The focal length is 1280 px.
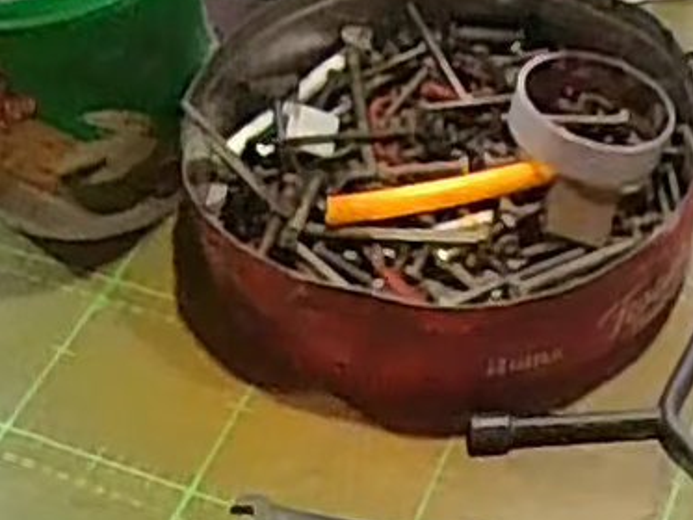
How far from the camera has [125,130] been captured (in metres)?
0.65

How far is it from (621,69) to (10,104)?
0.32 m

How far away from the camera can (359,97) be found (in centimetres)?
72.7

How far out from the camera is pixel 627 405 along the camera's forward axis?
594 millimetres

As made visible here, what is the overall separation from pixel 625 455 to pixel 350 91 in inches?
10.58

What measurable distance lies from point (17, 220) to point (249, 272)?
0.577 feet

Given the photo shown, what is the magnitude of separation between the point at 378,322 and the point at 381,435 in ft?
0.21

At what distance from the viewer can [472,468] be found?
1.894ft

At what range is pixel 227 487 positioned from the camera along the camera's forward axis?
1.910 feet

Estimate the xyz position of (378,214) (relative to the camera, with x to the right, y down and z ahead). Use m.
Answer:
(0.016, -0.023, 0.652)

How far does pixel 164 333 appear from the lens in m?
0.66

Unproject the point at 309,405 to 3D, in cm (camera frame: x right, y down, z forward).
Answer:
(-1.8, 7.0, 61.7)

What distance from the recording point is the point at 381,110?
718 mm

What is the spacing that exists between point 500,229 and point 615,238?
2.44 inches

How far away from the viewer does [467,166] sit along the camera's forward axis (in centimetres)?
66.4

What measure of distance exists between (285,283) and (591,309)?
13.9cm

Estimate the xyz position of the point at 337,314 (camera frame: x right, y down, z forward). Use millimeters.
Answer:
(-4, 25, 577)

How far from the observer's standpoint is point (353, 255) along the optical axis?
64.9 centimetres
